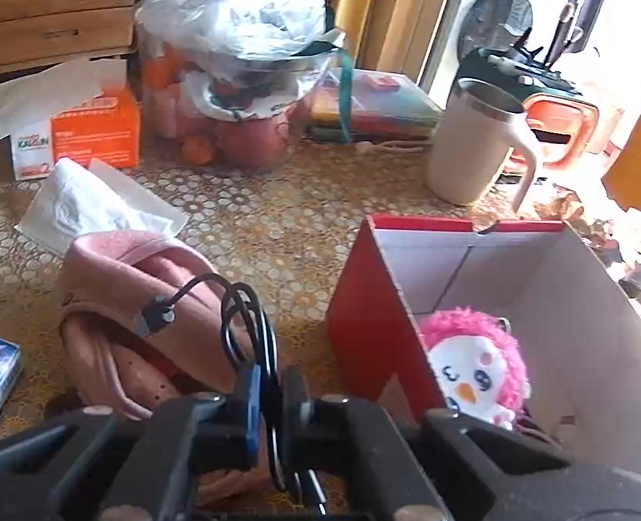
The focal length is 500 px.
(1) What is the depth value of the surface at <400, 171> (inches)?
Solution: approximately 23.2 in
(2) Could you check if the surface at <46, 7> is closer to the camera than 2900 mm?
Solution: yes
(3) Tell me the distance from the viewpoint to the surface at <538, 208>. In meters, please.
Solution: approximately 0.617 m
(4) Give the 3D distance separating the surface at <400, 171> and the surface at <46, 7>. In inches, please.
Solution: approximately 48.1 in
